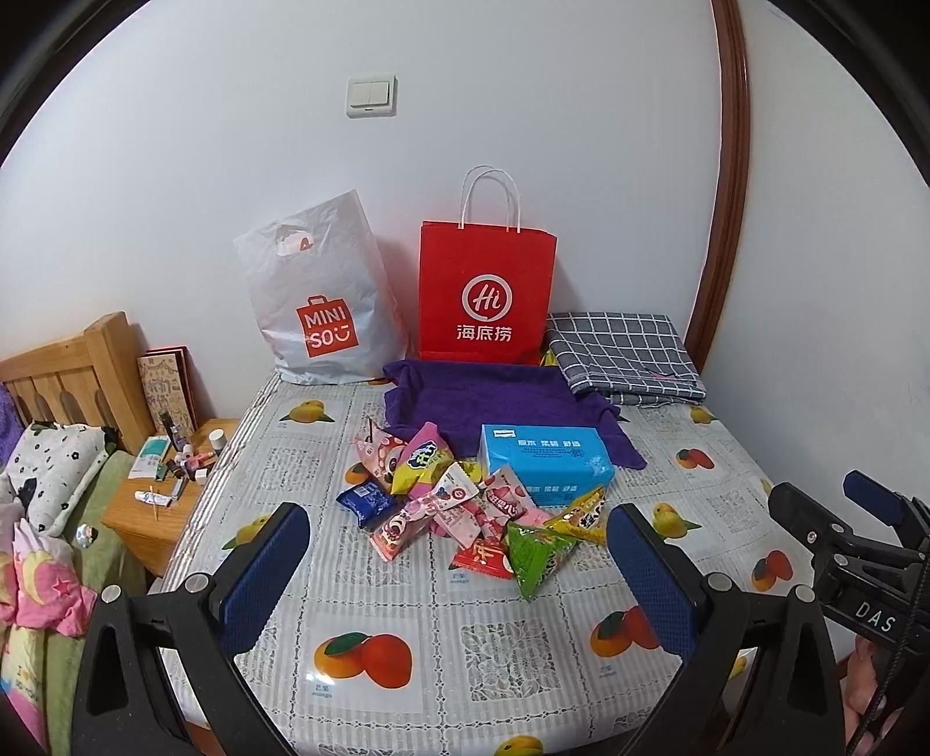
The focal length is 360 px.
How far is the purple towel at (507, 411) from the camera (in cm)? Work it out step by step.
Physical span ≈ 35.4 cm
Edge pixels: (385, 403), (616, 419)
Apparent span = √((616 − 385)² + (419 − 403)²) = 232 px
Depth = focal length × physical span / apparent span = 360 × 35.4 / 232 = 54.9 cm
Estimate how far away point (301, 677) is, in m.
0.212
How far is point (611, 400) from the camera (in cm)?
60.2
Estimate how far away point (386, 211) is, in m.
0.580
